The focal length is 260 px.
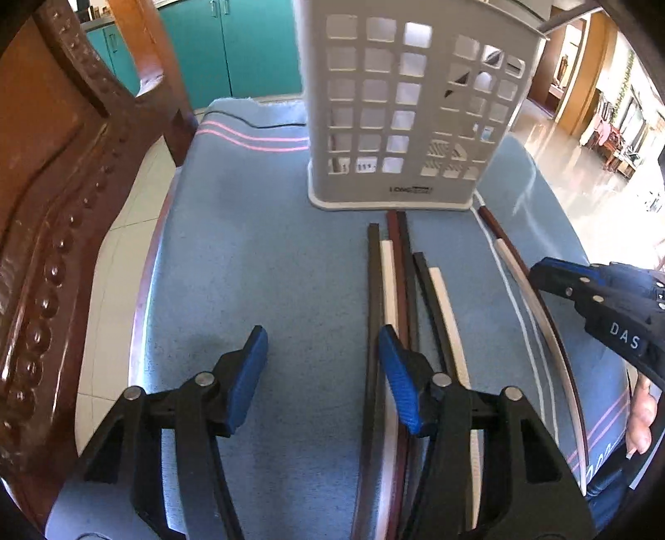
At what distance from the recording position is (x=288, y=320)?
0.130 m

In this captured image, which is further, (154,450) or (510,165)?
(510,165)

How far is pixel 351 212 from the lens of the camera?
0.560ft

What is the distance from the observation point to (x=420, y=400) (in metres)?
0.070

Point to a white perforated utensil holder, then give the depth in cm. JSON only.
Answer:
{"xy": [398, 108], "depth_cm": 10.9}

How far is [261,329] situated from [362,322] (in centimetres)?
5.2

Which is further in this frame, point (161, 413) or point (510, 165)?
point (510, 165)

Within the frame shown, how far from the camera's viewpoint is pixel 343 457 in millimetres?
94

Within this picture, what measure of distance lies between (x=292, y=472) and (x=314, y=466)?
0.011 metres

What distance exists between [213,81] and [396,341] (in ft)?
4.869

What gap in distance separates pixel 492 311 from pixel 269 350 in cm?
13.3

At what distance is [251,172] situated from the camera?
0.609 ft

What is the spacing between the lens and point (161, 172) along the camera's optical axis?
0.883 m

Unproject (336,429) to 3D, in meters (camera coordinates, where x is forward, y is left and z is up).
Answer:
(0.101, -0.007, -0.075)

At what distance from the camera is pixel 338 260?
15.0cm

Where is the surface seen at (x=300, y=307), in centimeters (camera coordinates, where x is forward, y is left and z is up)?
(13.4, 1.1, -2.1)

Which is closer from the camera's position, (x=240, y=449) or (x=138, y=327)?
(x=240, y=449)

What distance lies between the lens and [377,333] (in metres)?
0.125

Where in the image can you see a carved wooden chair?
[54, 199]

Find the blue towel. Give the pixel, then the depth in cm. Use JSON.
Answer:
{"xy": [258, 258], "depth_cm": 14.9}
